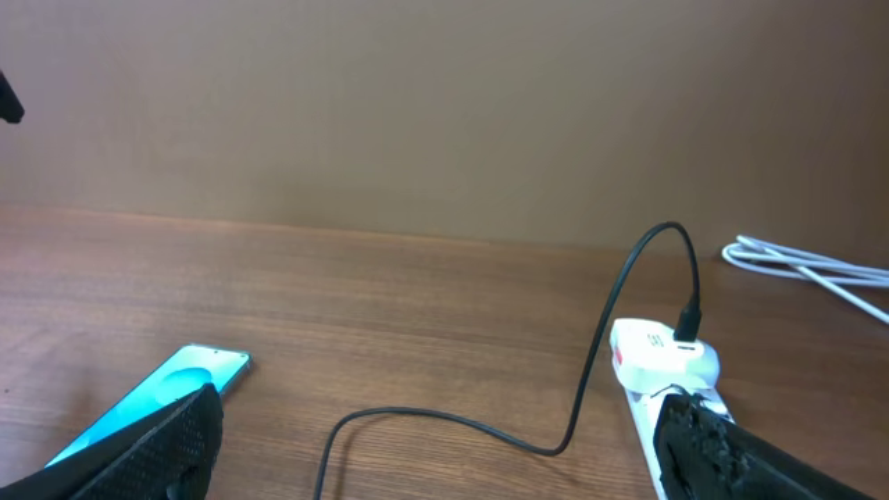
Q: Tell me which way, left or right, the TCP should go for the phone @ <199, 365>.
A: Left.
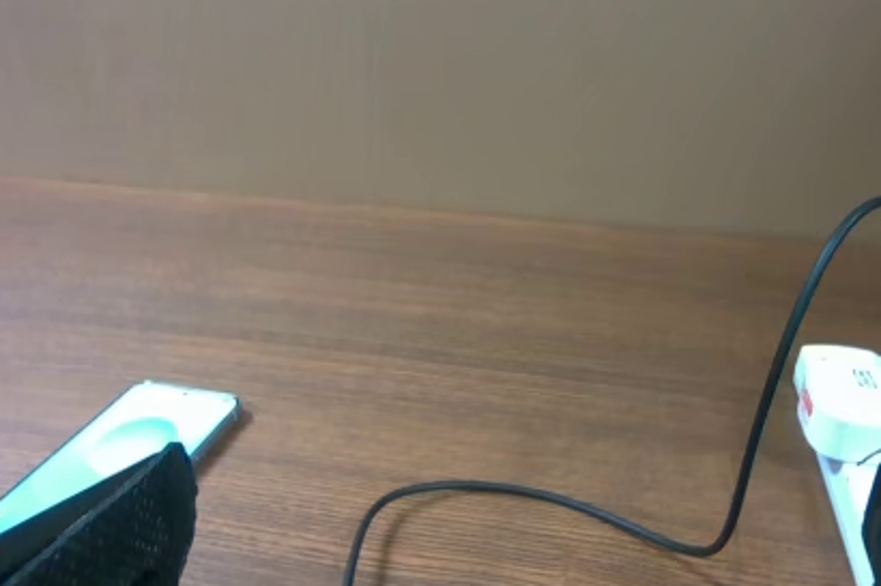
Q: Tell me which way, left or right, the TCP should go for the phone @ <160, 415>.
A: Left.
